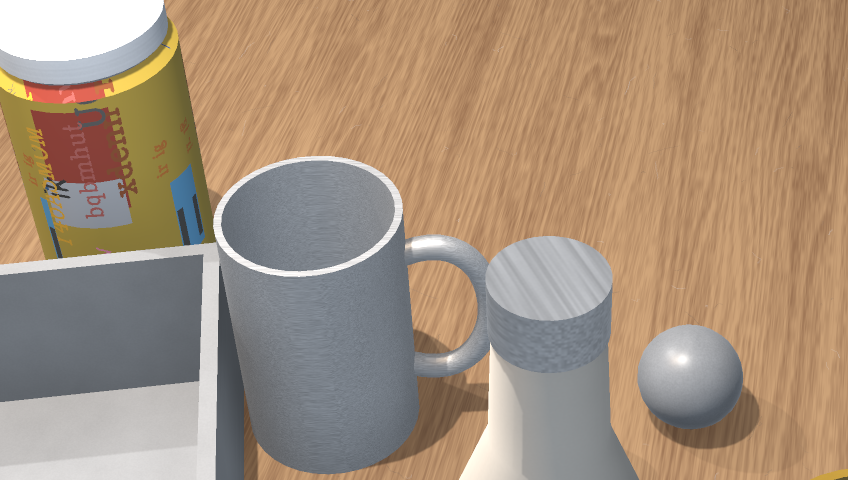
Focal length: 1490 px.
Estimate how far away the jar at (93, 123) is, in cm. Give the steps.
True size ≈ 7.6 cm
Edge pixels: (11, 139), (191, 105)
Size in the image = √((191 − 11)² + (139 − 105)²) = 183 px
Distance = focal length × true size ÷ size in the image = 1490 × 7.6 ÷ 183 = 61.9 cm
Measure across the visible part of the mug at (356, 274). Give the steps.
True size ≈ 12.5 cm
Edge pixels: (334, 157), (390, 453)
Size in the image = √((390 − 334)² + (453 − 157)²) = 301 px
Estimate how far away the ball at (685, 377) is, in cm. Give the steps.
True size ≈ 4.1 cm
Edge pixels: (638, 377), (742, 377)
Size in the image = 742 − 638 = 104 px
Distance = focal length × true size ÷ size in the image = 1490 × 4.1 ÷ 104 = 58.7 cm
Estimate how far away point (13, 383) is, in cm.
64.4
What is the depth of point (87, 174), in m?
0.62
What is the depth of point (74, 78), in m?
0.59
